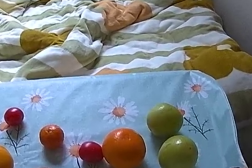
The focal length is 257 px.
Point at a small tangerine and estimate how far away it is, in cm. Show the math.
Location: (51, 136)
Edges: (52, 124), (52, 150)
Size in pixels = 150 − 124 = 26 px
Physical size ≈ 3.7 cm
Distance = focal length × physical size / size in pixels = 257 × 3.7 / 26 = 36.6 cm
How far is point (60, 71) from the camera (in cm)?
70.3
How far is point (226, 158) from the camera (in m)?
0.341
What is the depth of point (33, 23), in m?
0.989
